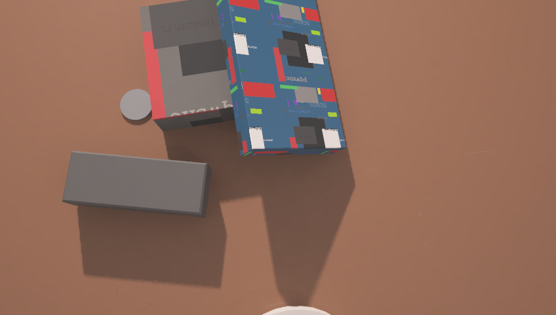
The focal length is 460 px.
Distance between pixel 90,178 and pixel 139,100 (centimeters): 7.0
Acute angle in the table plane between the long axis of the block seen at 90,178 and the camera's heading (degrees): 89
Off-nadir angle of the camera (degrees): 12
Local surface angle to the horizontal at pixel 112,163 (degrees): 0
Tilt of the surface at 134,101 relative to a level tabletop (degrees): 0
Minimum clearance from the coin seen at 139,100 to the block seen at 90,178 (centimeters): 3.2
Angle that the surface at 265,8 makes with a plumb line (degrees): 57
